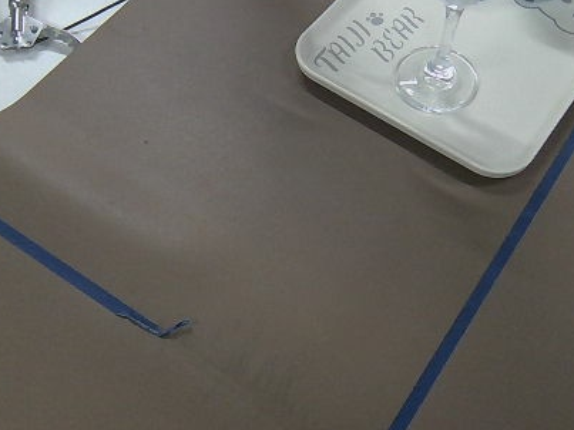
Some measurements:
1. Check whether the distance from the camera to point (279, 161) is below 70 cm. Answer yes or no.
yes
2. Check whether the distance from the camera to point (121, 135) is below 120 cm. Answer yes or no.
yes
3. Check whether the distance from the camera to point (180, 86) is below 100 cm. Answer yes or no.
yes
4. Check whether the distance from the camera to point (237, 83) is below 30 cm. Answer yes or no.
no
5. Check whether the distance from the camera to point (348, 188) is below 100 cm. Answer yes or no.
yes
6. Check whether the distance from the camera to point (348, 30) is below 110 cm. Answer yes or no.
yes
